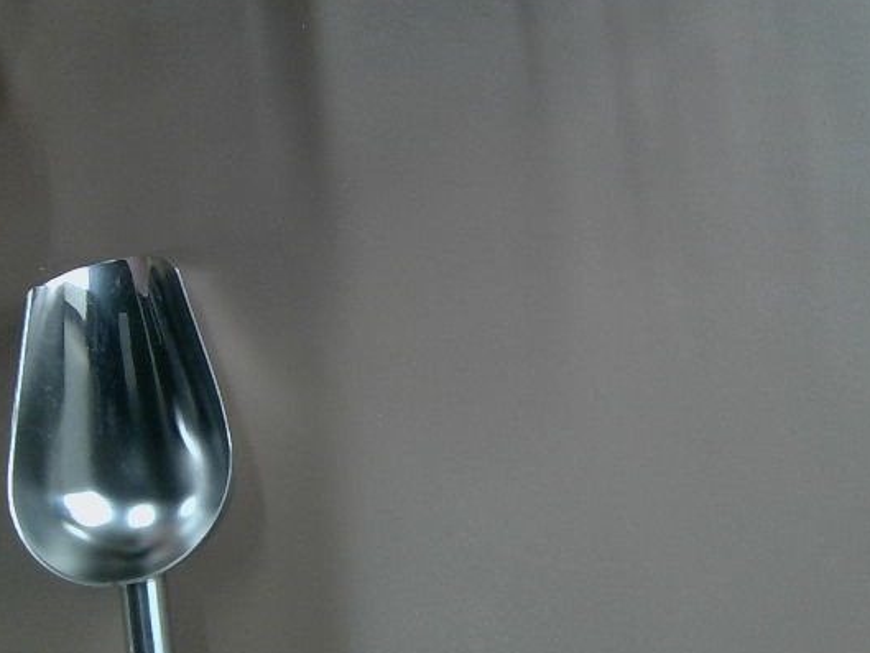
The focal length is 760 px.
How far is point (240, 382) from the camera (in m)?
0.37
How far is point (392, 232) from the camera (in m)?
0.38
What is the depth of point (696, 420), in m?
0.38
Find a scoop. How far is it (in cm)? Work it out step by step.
Position in the image: (120, 453)
Edge pixels: (8, 475), (226, 493)
Size in the image = √((226 − 8)² + (493 − 475)²) = 219 px
Physical size ≈ 9.6 cm
Depth = focal length × physical size ÷ size in the image = 760 × 9.6 ÷ 219 = 33.3 cm
